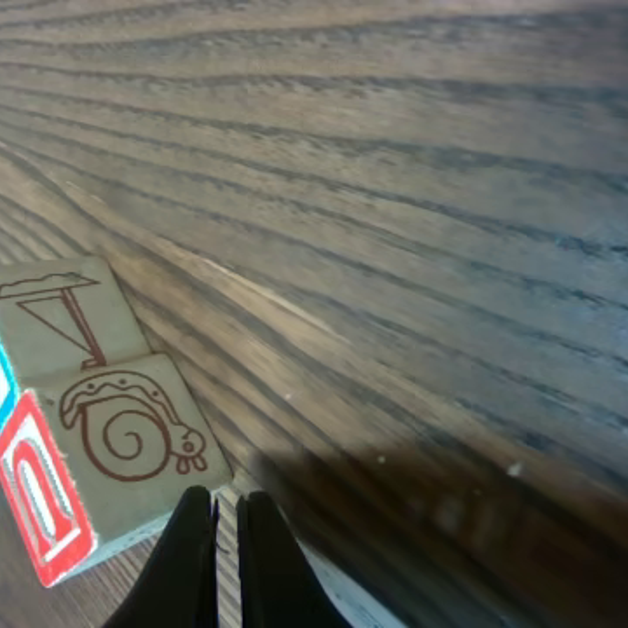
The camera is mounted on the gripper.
| the pale block at (105,445) observed depth (centimeters) | 10.1 |
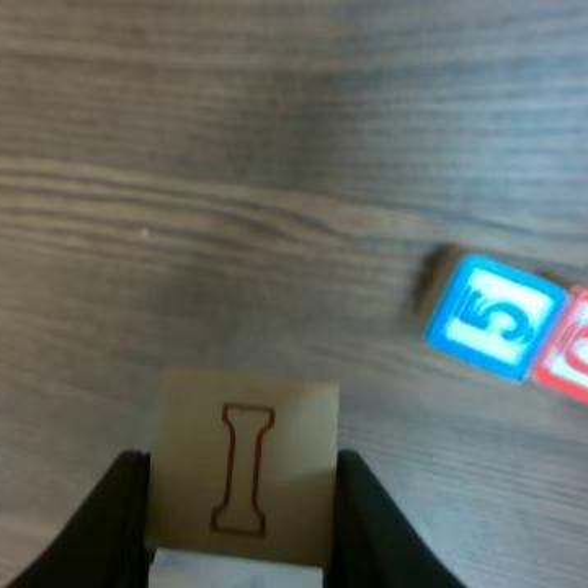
| the blue-marked cube at (502,307) observed depth (centimeters) | 15.1 |
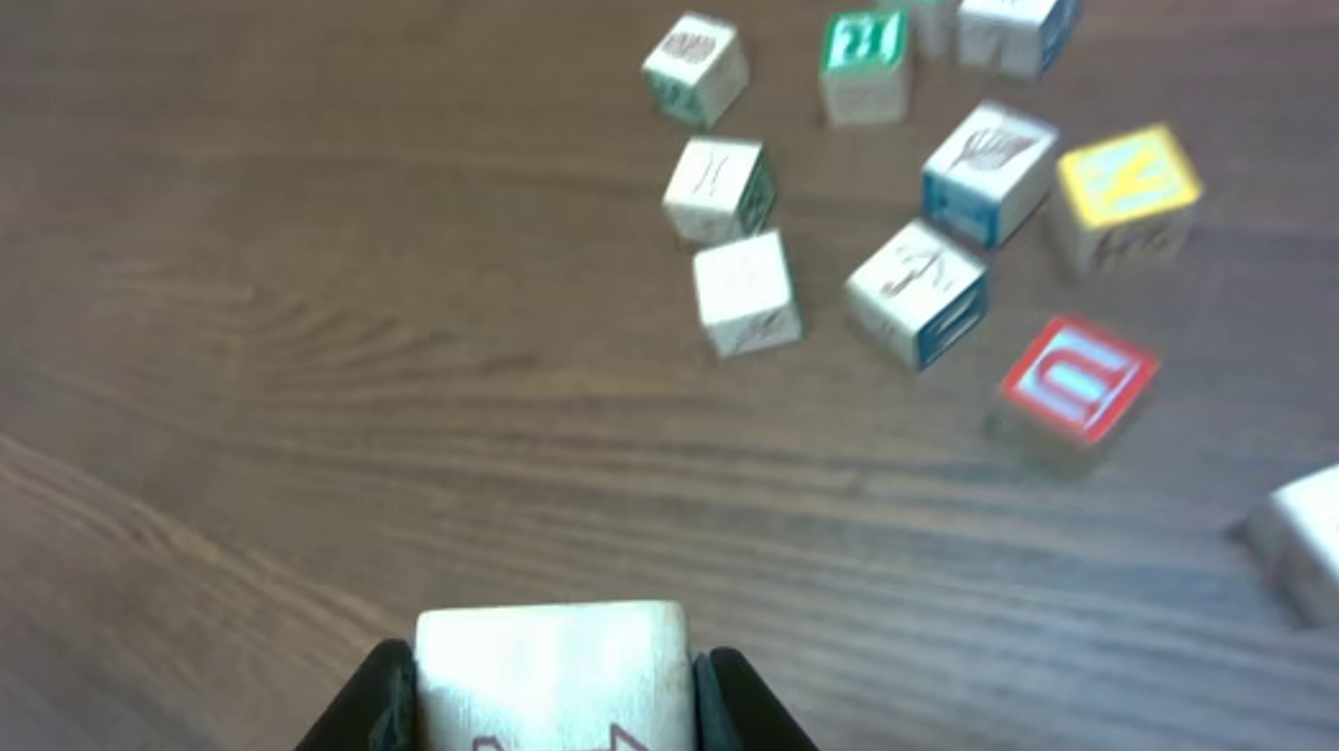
| the red-marked cube at (1079,379) observed depth (centimeters) | 23.0 |
